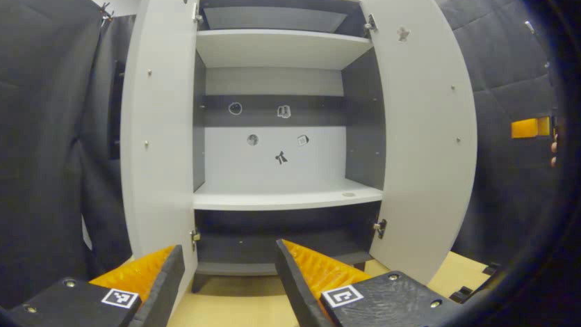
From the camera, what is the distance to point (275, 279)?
65.3 centimetres

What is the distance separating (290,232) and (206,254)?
0.307 metres

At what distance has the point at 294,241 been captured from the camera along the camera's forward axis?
0.697 meters

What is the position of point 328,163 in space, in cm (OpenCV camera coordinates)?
(14.0, 0.1, 80.9)

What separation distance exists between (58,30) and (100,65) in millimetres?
358

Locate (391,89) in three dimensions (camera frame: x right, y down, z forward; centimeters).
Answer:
(27.5, -19.8, 50.9)

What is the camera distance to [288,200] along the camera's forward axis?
53.7 cm

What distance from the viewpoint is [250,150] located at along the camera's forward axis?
0.728m

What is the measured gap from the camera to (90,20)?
0.594m

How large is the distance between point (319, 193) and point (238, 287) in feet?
1.352

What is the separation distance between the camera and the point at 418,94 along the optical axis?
421 mm

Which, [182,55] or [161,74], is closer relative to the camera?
[161,74]

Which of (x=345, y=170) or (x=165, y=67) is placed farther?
(x=345, y=170)

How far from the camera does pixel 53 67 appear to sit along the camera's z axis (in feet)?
1.462

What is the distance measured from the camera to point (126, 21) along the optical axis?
78.2cm

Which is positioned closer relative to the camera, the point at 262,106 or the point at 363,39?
the point at 363,39

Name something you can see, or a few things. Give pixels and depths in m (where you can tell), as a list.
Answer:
- counter (230, 323)
- cabinet (281, 108): 0.735 m

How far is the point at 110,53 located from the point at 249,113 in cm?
93.9
